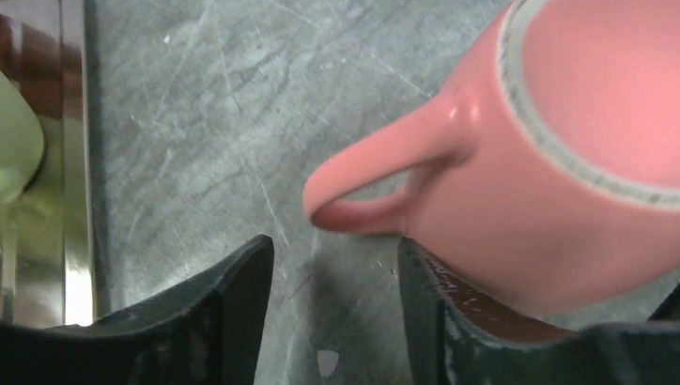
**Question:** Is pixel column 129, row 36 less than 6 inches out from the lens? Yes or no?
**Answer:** No.

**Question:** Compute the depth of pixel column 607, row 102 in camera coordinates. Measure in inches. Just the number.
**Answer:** 3.1

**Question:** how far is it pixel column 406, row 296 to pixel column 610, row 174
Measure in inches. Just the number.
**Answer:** 3.2

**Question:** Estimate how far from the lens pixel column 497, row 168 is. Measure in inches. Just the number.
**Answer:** 3.4

